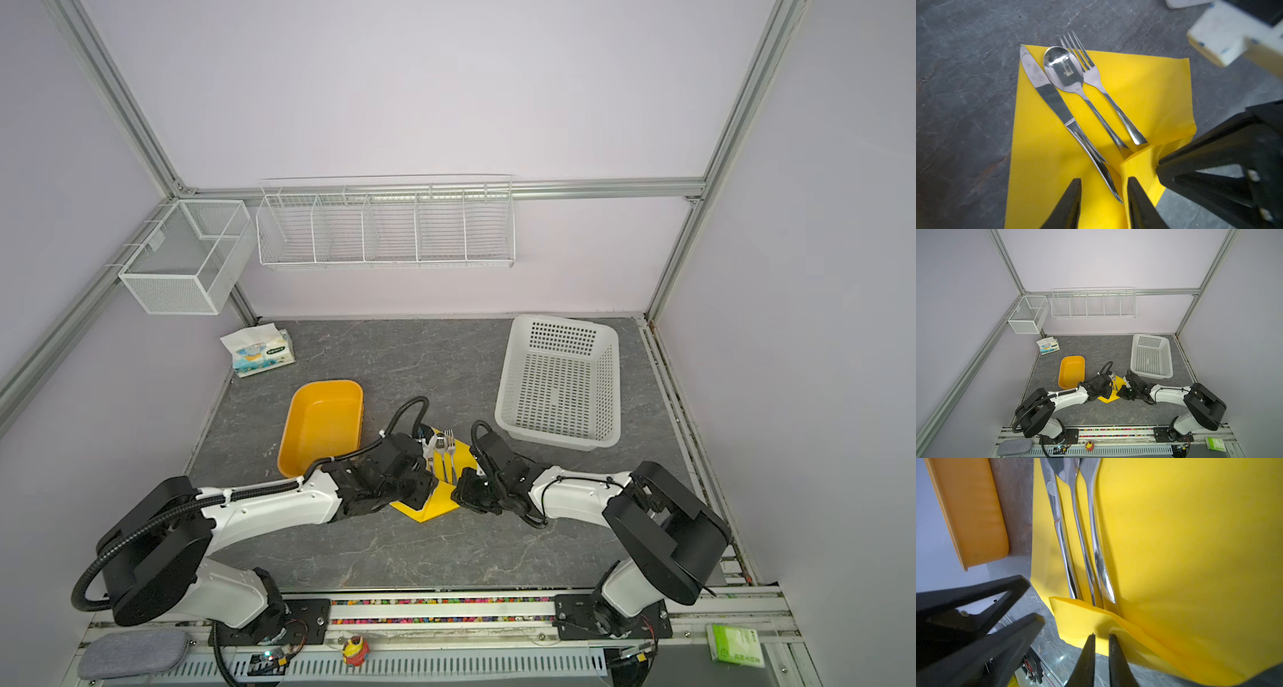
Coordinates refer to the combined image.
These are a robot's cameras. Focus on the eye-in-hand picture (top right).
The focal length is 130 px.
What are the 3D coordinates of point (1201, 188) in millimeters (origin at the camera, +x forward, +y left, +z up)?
(101, -77, -55)

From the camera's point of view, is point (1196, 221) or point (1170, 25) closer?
point (1196, 221)

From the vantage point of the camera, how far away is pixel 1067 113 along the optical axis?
13.5 cm

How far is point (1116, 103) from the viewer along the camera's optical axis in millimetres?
146

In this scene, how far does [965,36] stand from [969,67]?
0.107ft

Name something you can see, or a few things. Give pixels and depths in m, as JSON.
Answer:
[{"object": "bench", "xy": [966, 79], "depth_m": 0.128}, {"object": "napkin", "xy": [1144, 89], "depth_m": 0.154}]

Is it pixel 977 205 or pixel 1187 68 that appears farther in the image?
pixel 1187 68

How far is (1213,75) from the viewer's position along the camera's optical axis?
0.174 m

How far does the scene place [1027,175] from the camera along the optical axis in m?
0.123

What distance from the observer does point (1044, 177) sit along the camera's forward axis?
4.91 inches

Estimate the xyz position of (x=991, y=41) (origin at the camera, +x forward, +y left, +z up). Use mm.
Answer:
(137, 118, 71)

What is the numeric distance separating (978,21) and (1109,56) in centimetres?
14.5

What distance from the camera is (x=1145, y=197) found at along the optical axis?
0.240ft

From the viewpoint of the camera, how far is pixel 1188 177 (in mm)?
109

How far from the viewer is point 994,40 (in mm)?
138

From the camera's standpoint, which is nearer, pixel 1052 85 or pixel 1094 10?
pixel 1052 85

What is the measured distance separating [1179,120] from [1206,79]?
0.068 m

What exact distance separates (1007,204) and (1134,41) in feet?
0.696
